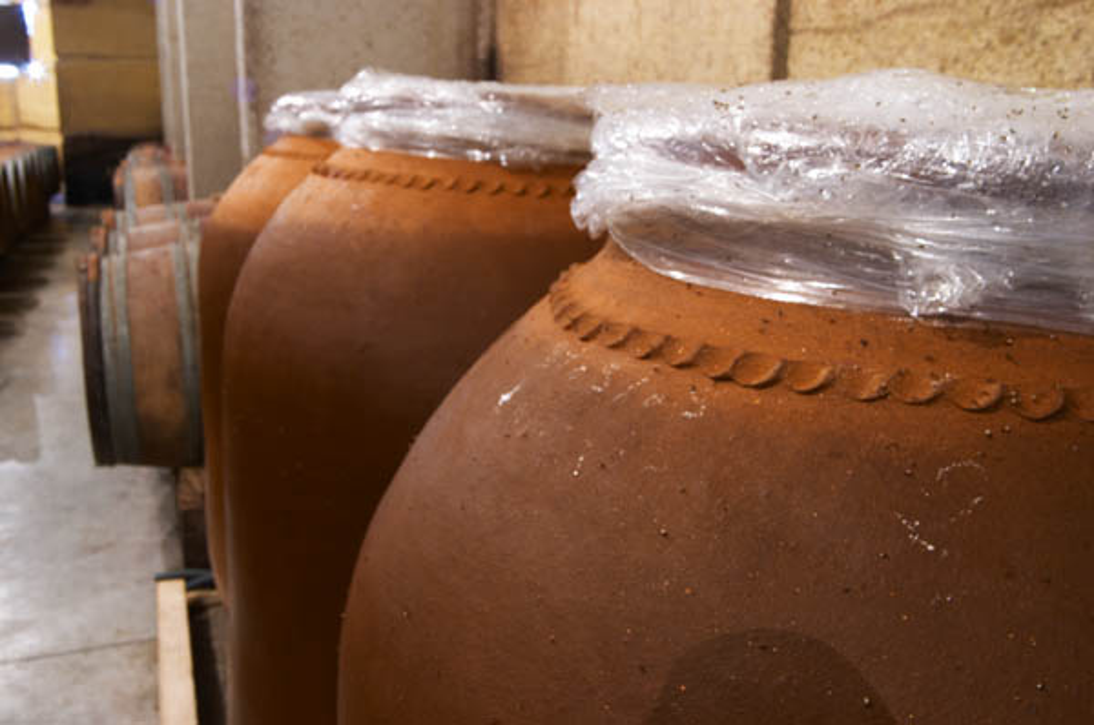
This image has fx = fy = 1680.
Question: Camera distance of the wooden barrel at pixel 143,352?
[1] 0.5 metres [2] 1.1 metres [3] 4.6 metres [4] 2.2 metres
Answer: 3

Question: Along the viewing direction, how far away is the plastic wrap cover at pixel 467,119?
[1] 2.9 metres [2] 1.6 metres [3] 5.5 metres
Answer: 1

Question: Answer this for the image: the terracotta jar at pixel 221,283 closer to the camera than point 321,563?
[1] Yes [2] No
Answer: 2

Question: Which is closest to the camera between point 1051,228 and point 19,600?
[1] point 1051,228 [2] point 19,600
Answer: 1

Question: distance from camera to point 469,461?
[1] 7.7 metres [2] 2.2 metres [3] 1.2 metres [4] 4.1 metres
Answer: 2

